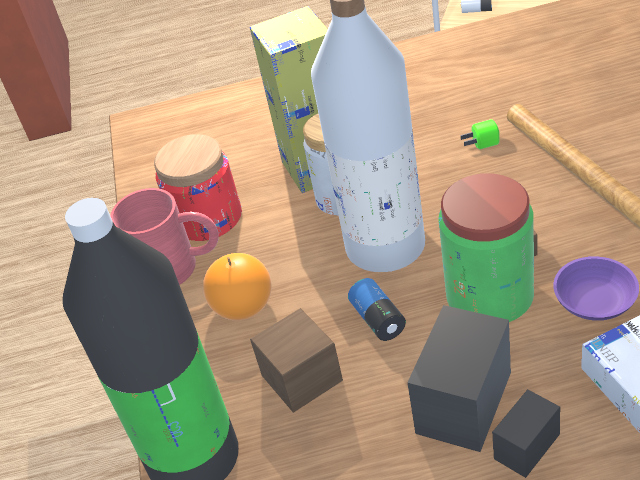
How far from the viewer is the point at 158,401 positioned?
0.79m

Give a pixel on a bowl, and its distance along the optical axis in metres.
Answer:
[596, 288], 0.976 metres

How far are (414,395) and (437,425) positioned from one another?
41 millimetres

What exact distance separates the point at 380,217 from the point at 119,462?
905 mm

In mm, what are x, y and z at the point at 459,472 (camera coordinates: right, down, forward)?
(122, 203, 857)

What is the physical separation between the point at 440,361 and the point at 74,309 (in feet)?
1.04

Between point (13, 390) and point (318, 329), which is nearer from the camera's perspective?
point (318, 329)

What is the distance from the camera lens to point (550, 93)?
1.22 metres

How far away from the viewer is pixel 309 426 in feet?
3.01

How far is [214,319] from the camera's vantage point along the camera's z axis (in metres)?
1.03

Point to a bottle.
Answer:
[146, 349]

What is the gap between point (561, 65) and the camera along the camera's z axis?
1.25 metres

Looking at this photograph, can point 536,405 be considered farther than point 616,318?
No

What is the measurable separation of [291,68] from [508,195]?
283 millimetres

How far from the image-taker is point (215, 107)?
51.50 inches

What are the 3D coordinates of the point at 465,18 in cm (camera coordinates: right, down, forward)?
(29.6, -45.1, 199.9)

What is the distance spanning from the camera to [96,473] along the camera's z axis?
167.9cm

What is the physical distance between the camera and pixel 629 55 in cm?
124.6

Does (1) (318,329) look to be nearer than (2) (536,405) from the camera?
No
